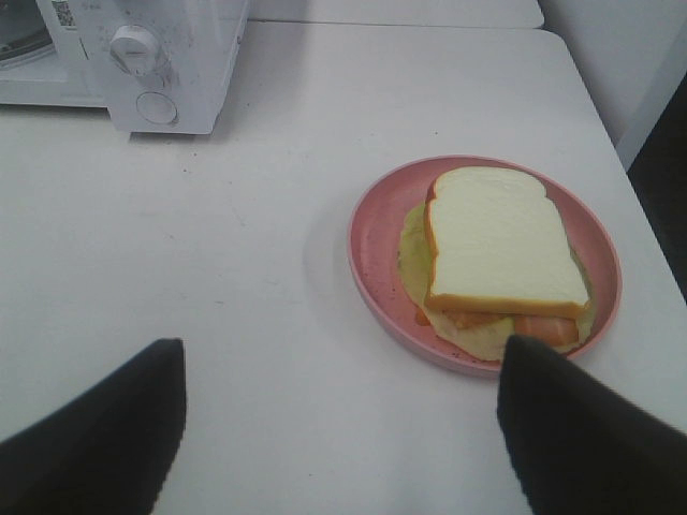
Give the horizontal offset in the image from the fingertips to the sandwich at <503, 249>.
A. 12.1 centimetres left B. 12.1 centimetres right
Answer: B. 12.1 centimetres right
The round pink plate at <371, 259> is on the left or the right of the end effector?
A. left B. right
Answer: B. right
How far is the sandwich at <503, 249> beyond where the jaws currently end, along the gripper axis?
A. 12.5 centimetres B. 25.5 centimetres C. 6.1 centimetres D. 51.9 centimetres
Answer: B. 25.5 centimetres
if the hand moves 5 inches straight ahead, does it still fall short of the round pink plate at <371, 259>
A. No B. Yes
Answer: B. Yes
